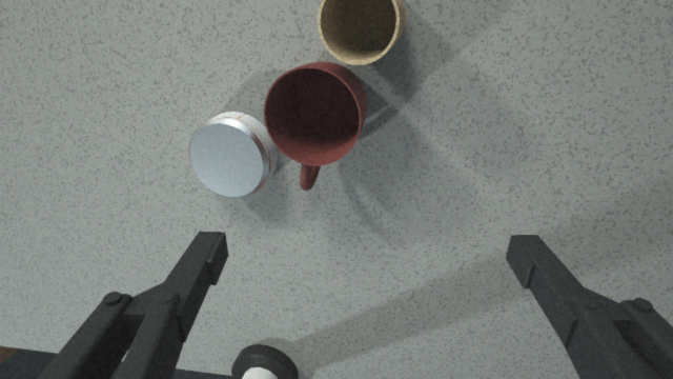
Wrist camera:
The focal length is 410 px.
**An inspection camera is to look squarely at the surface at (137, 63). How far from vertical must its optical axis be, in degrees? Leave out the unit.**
0

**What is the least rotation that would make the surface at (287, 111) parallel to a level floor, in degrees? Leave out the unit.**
83

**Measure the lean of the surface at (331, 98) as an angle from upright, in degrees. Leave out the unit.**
90

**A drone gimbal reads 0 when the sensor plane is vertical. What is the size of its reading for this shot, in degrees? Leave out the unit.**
63

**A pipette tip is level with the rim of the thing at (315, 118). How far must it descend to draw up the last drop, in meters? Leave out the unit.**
0.07

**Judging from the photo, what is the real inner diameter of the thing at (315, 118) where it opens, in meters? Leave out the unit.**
0.08

